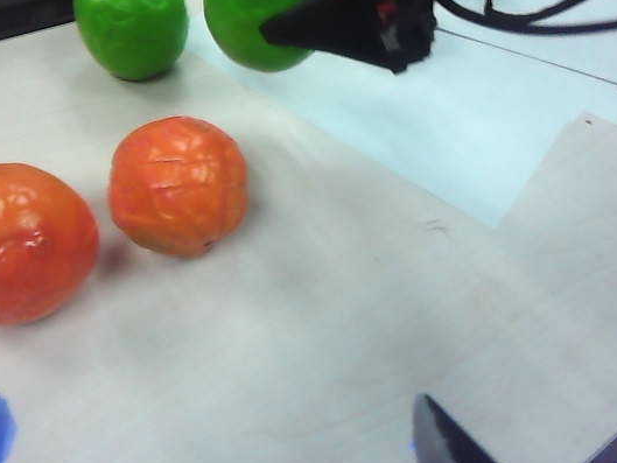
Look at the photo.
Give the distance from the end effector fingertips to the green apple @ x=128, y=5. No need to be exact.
Approximately 31 centimetres.
